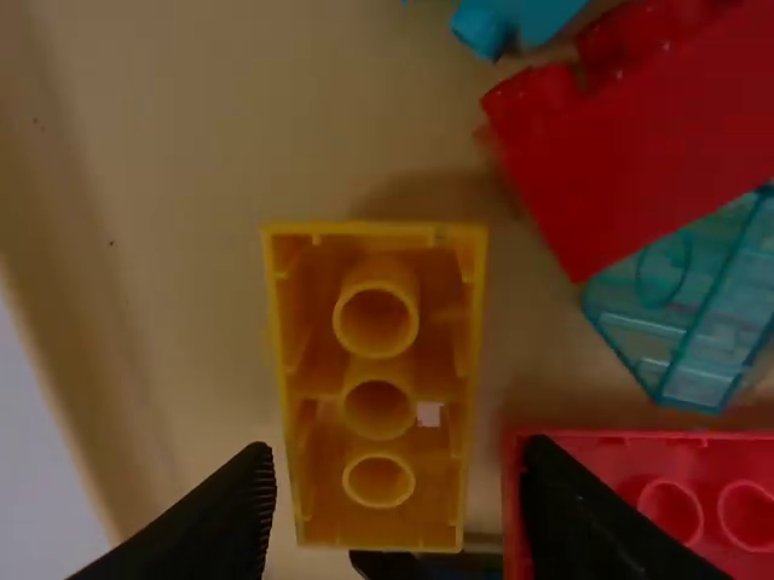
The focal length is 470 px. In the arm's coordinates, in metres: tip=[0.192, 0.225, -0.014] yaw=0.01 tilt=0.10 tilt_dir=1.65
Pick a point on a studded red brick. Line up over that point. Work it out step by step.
Studded red brick: pixel (641, 133)
Going straight down, the gripper lands at: (399, 465)
Error right in the picture ≈ 0.032 m
Error up in the picture ≈ 0.064 m
Picture right, in the arm's axes = (cos(yaw), sin(yaw)) = (cos(0.01), sin(0.01)) = (1.000, 0.010)
Picture up, in the arm's axes = (-sin(yaw), cos(yaw)) = (-0.010, 1.000)
Move = error right * picture right + error up * picture up = 0.032 * (1.000, 0.010) + 0.064 * (-0.010, 1.000) = (0.031, 0.064) m
Goal = tip + move = (0.192, 0.225) + (0.031, 0.064) = (0.223, 0.289) m
Length of the move = sqrt(0.031^2 + 0.064^2) = 0.071 m
Lined up before moving (within 0.02 m)? 0.071 >= 0.02, so no
